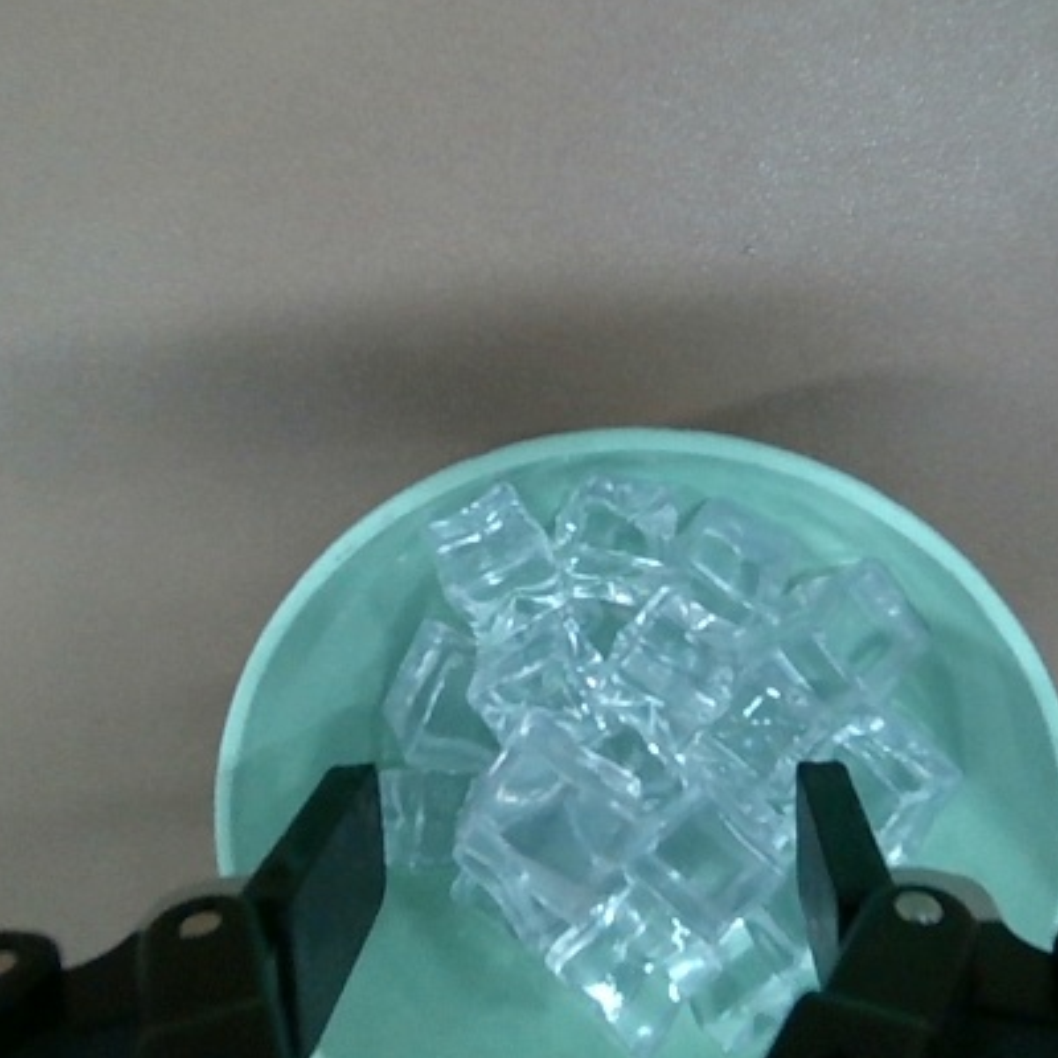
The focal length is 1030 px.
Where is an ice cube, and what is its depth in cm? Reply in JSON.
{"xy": [440, 733], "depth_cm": 18.7}
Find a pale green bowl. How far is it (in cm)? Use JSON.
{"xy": [445, 987], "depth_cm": 19.0}
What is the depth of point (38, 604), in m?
0.213
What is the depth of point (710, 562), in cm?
17.6
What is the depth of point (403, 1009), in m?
0.184
